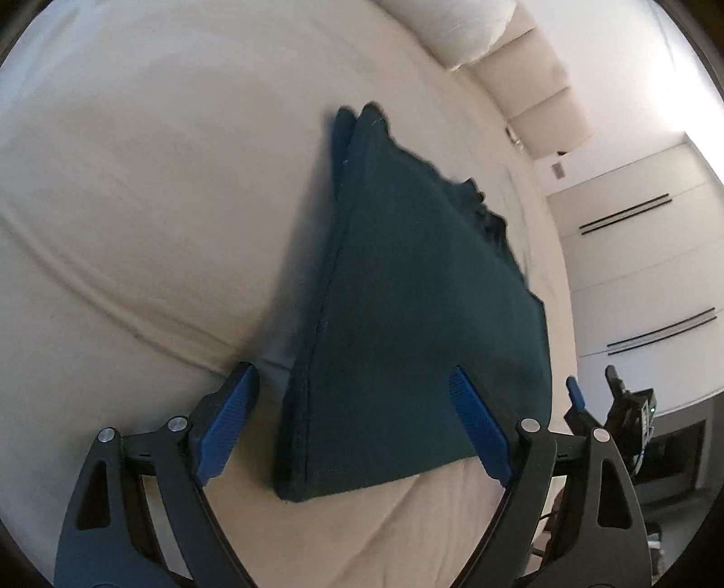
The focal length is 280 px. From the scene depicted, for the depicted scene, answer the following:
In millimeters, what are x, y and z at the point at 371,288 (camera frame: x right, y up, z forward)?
(9, 3, 169)

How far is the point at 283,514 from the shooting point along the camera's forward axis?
10.9 centimetres

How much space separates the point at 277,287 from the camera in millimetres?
143

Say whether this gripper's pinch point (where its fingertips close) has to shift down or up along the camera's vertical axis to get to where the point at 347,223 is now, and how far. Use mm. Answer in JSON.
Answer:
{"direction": "up", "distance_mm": 77}

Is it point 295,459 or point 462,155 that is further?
point 462,155

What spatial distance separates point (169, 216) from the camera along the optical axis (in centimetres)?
10.9

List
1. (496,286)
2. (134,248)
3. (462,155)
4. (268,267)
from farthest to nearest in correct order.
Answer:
(462,155)
(496,286)
(268,267)
(134,248)

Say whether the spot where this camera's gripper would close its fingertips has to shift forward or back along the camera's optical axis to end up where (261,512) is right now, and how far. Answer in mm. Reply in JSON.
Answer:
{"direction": "back", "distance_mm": 28}

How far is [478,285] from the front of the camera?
27.3 centimetres

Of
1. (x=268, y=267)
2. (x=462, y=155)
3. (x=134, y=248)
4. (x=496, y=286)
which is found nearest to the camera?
(x=134, y=248)

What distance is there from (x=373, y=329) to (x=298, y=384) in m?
0.057

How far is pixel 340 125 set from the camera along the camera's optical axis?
207mm

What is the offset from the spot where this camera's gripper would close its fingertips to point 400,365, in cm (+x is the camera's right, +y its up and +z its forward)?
(2.9, -1.1, 4.5)

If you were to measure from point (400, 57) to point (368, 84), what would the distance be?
293mm

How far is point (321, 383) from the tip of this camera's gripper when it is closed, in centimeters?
2.1

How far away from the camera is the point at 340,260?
0.516ft

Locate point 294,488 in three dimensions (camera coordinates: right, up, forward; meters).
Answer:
(-0.030, -0.093, 0.109)

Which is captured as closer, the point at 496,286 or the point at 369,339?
the point at 369,339

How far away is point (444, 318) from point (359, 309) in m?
0.087

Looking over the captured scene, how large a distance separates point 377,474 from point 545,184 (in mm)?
2940

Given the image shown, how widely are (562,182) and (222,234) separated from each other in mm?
3020

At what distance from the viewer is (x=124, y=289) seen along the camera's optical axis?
0.089 meters

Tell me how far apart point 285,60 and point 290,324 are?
244 millimetres

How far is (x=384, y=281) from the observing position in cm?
17.7

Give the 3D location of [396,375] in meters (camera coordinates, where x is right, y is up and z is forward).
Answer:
(0.026, -0.052, 0.172)

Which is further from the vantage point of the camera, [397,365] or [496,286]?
[496,286]

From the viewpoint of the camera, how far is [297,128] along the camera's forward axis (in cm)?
18.0
